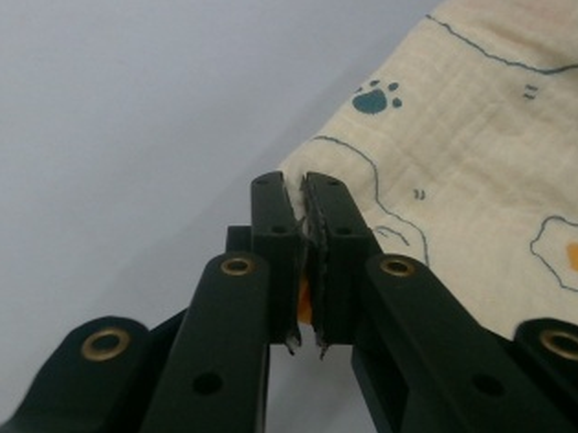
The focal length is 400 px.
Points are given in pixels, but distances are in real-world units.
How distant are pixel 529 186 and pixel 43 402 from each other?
152mm

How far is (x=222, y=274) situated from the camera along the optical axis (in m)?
0.074

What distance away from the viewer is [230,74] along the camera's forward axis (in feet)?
0.619

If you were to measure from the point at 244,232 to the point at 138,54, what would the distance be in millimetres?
141

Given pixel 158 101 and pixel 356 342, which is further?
pixel 158 101

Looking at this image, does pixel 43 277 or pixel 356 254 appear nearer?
pixel 356 254

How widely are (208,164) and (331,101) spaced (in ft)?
0.213

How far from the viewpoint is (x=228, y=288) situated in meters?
0.070

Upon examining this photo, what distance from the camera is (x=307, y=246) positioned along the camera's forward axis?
0.321ft

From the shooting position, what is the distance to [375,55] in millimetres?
202

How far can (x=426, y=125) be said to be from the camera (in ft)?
0.481

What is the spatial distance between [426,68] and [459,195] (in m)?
0.051

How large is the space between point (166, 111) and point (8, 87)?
7.5 cm

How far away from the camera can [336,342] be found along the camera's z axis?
0.283 ft

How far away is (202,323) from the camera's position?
0.061 meters

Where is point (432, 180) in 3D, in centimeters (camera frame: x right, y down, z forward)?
(5.1, -1.3, 14.6)

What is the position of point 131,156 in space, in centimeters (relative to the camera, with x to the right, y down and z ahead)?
(-6.5, -2.5, 16.1)

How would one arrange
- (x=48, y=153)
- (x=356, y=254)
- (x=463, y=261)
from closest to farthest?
1. (x=356, y=254)
2. (x=463, y=261)
3. (x=48, y=153)

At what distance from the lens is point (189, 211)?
0.496 feet

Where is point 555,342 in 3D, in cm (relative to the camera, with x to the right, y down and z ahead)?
(4.0, 1.9, 6.2)

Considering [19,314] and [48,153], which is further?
[48,153]

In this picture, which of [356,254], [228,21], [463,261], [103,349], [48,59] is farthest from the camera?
[228,21]

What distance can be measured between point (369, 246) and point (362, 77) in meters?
0.134
